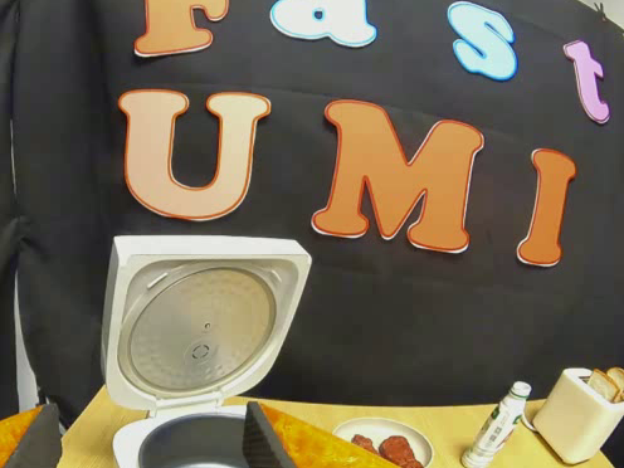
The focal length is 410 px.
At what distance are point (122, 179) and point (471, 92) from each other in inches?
33.78

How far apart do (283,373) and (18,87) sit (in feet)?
3.322

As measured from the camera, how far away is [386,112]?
0.840 m

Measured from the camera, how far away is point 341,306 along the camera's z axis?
0.862 m

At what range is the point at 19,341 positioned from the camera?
0.763m

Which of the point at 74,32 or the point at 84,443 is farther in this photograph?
the point at 74,32

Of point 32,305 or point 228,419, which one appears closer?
point 228,419

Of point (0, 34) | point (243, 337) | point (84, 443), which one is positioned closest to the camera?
point (243, 337)

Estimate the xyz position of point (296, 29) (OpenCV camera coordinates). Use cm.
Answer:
(0.8, -51.6, 80.9)

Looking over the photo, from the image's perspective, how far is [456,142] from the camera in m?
0.860

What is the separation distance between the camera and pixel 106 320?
12.90 inches

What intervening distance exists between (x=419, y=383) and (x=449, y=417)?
132mm

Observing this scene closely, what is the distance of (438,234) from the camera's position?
0.872m

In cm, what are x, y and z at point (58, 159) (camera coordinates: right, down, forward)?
(-57.1, -20.9, 77.9)

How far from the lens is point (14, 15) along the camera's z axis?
27.44 inches

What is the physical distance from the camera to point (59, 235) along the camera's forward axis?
2.629ft

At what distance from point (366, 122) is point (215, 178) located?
352mm

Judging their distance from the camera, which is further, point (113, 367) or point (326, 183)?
point (326, 183)

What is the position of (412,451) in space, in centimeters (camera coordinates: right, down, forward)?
(22.4, 42.5, 62.6)

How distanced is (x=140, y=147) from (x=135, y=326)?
58.5cm

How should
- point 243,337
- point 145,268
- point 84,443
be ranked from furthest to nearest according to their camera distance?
point 84,443
point 243,337
point 145,268

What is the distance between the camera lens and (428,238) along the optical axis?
0.870 metres

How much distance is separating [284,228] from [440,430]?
600 millimetres
